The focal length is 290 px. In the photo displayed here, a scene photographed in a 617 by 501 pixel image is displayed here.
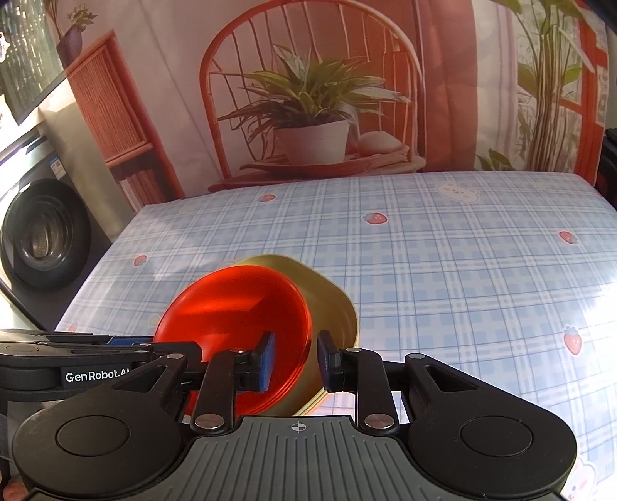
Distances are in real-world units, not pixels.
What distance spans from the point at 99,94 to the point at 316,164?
0.53m

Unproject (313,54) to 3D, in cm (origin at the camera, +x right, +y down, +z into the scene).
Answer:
(3.0, -36.5, 39.1)

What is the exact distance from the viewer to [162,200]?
64.9cm

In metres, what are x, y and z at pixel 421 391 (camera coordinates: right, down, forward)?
(0.034, 0.034, 0.069)

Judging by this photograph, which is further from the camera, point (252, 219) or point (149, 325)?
point (252, 219)

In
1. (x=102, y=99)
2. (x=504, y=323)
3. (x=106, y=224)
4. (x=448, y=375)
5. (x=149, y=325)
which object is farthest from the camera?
(x=106, y=224)

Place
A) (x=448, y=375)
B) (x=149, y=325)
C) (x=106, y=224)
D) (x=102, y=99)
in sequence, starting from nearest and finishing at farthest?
(x=448, y=375)
(x=149, y=325)
(x=102, y=99)
(x=106, y=224)

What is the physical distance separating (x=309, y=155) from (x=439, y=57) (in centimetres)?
32.4

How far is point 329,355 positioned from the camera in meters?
0.10

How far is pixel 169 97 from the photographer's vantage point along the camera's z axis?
467 mm

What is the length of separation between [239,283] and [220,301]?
2.1cm

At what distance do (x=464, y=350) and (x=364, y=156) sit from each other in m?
0.43

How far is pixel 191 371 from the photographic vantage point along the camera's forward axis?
0.09 m

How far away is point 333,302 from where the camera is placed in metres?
0.19

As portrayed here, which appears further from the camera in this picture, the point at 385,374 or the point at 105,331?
the point at 105,331

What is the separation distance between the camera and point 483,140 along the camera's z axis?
17.76 inches

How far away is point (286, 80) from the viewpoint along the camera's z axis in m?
0.43

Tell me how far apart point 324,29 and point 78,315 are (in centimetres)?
61.6

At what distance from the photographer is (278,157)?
21.83 inches

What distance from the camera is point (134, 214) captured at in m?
0.70

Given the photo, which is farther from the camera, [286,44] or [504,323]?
[286,44]

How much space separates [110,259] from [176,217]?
149mm

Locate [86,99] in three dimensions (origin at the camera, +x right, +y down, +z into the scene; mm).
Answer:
(-489, -397, 451)
